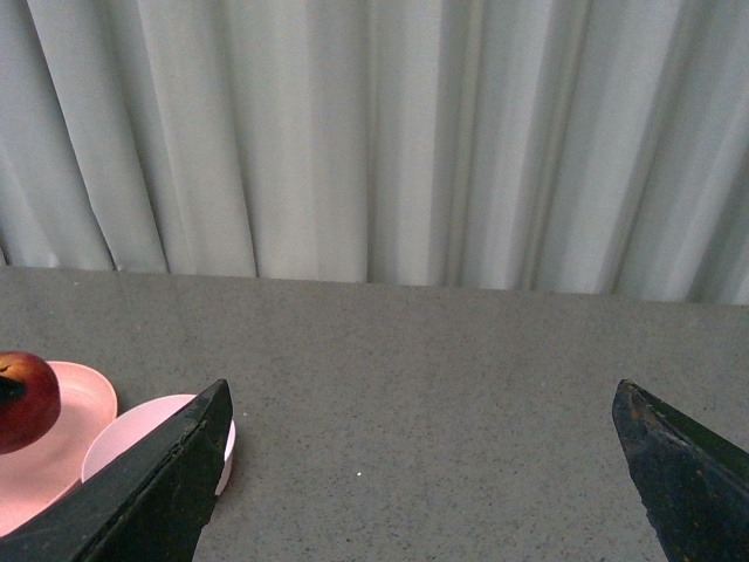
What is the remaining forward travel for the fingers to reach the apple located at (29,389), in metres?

0.211 m along the approach axis.

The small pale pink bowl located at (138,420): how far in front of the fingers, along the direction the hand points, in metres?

About 0.229 m, forward only.

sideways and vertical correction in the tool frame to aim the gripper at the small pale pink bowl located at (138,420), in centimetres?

Go 22.6 cm to the left and 25.0 cm down.

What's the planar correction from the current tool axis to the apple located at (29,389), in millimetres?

The sideways and vertical offset from the gripper's axis to the apple located at (29,389) is 294 mm to the left and 195 mm down.

